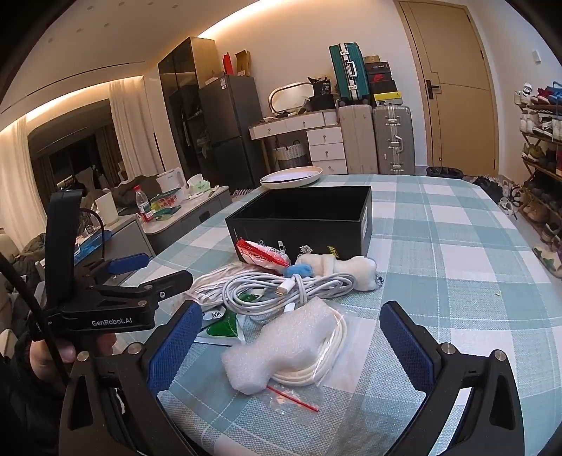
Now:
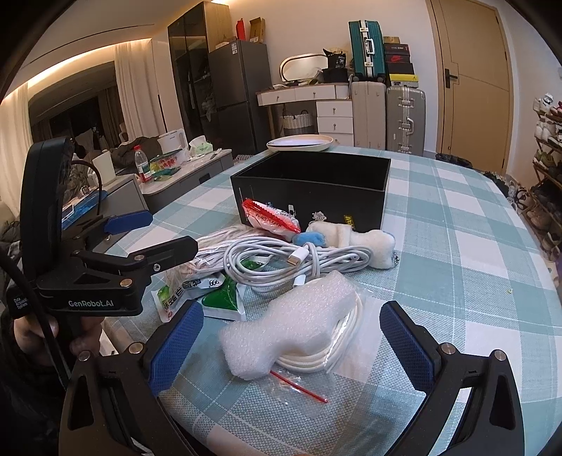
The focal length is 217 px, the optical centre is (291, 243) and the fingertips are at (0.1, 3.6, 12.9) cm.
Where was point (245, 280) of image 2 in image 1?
[243, 310]
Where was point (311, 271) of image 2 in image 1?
[299, 299]
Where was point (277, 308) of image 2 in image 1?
[268, 332]
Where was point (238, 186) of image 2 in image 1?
[233, 227]
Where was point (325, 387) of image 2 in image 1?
[317, 398]
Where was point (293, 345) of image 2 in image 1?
[283, 362]
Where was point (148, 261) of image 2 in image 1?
[155, 289]
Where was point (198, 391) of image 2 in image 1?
[206, 407]
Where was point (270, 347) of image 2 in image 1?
[264, 364]
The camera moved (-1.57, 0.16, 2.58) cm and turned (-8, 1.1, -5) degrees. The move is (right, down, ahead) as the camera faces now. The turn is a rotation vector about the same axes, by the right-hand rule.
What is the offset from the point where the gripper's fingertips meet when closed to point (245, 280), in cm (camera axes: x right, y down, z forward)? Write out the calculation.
Same point in image 1: (243, 310)
Lens distortion: too large to triangulate
Estimated depth ~ 15.8 cm
Right of the camera ~ -3.5 cm
Down from the camera ~ 2.8 cm
From the fingertips = (right, down, depth) - fingertips = (-3.5, 2.8, 15.8) - (0.1, 3.6, 12.9) = (-3.6, -0.8, 2.9) cm
Would closing now pinch that exact spot? no
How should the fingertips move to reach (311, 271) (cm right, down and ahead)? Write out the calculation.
Same point in image 1: (299, 299)
Lens distortion: small
Without the rotation = (299, 299) rotated by (8, -1.1, 5) degrees = (291, 268)
Shift in x = 291 - 311 = -20 px
Pixels from centre = 291 - 291 = 0 px
Depth = (focal length * move right - pixels from centre * move ahead) / shift = (217 * (-1.57) - 0 * 2.58) / (-20) = (-340.69 - 0) / (-20) = -340.69 / (-20) = 17.0 cm
Right of the camera = (x - centre x) * depth / focal length = (311 - 291) * 17.0 / 217 = 1.6 cm
Down from the camera = (y - centre y) * depth / focal length = (271 - 243) * 17.0 / 217 = 2.2 cm
From the fingertips = (right, down, depth) - fingertips = (1.6, 2.2, 17.0) - (0.1, 3.6, 12.9) = (1.5, -1.4, 4.1) cm
Would closing now pinch that exact spot? no
